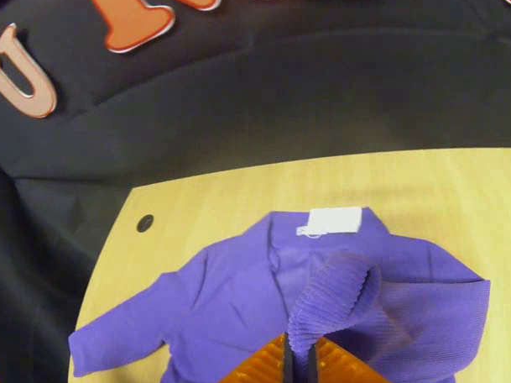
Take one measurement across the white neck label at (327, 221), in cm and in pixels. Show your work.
Real span: about 9.2 cm
Edge pixels: (307, 223), (362, 220)
Apparent span = sqrt((362 - 307)^2 + (223 - 220)^2) = 55 px
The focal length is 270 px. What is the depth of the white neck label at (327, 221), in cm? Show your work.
Distance = focal length * real span / apparent span = 270 * 9.2 / 55 = 45.2 cm
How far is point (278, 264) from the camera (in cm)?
42.1
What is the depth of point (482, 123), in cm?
37.1
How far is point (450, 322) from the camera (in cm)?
26.7
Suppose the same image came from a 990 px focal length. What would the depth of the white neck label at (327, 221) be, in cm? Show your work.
Distance = focal length * real span / apparent span = 990 * 9.2 / 55 = 165.6 cm
